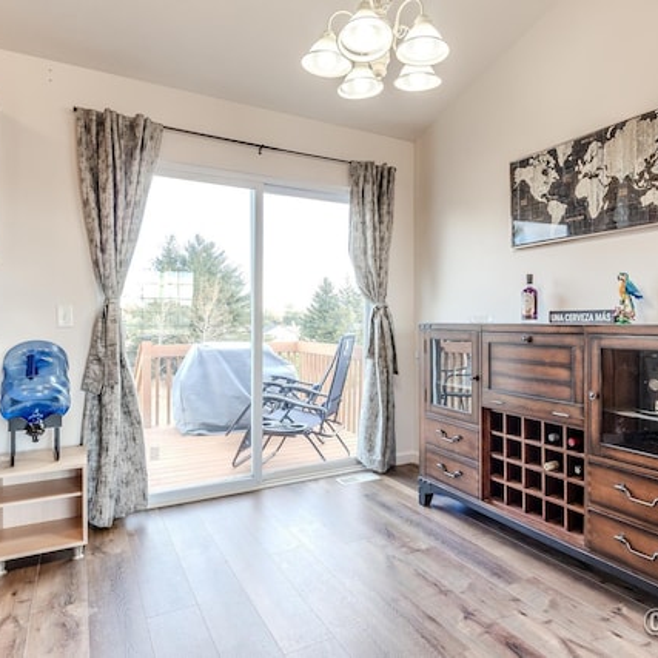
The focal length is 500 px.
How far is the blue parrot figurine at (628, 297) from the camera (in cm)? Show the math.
Edges: (625, 272), (621, 324)
Real size ~ 24.5 cm
Size in the image = sqrt((625 - 621)**2 + (324 - 272)**2) = 52 px
Depth = focal length * real size / size in the image = 500 * 24.5 / 52 = 235.6 cm
